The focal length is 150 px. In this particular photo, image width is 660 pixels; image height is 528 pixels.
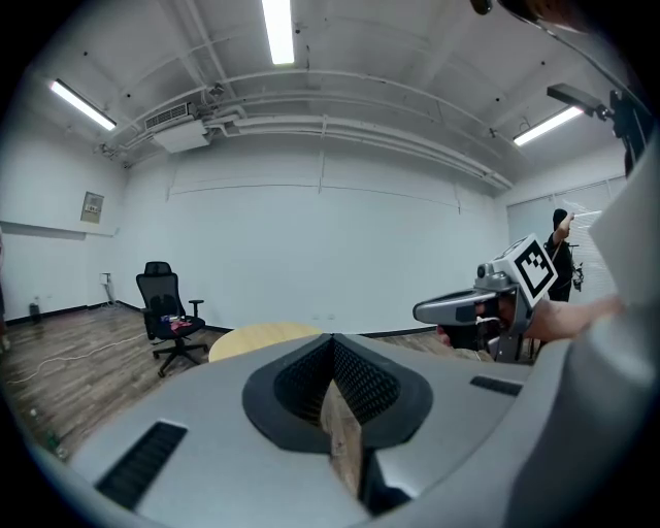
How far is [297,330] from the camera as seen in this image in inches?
33.71

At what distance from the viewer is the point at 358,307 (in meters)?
2.134

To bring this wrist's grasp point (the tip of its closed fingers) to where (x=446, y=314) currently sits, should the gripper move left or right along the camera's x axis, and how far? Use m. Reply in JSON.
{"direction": "right", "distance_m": 0.127}

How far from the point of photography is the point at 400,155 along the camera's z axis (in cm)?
224.1

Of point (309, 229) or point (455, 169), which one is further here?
point (455, 169)

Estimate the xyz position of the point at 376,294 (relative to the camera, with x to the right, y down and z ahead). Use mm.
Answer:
(670, 468, 2162)

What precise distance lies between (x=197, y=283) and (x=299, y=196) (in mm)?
1973

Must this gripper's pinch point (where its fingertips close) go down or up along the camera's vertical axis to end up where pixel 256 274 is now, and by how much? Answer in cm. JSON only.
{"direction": "down", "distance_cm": 12.2}

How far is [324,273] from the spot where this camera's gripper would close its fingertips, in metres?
1.978

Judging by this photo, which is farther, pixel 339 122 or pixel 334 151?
pixel 334 151

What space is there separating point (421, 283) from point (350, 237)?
4.407 ft

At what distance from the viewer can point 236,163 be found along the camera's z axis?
1940 millimetres

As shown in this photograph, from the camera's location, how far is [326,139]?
2093 millimetres

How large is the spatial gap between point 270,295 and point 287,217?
108.8cm

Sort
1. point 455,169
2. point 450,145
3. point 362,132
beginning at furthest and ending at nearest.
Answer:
point 455,169
point 450,145
point 362,132

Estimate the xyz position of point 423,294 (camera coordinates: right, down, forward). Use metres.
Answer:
(1.483, 0.520, 2.244)

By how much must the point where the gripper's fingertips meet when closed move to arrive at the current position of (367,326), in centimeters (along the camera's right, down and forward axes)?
(53.9, 89.2, 204.0)

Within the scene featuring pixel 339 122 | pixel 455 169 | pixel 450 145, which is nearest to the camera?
pixel 339 122

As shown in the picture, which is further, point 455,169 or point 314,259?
point 455,169

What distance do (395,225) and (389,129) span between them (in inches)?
52.37

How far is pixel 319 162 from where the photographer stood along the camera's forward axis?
207.7 centimetres

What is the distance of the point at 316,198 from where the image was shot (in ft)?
6.795

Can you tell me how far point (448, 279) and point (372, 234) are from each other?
1.586 metres

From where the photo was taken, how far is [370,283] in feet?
7.060

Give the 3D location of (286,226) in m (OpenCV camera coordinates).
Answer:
(-0.593, -0.480, 2.027)

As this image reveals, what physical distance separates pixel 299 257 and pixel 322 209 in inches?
28.43

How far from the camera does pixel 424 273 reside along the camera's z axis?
2246mm
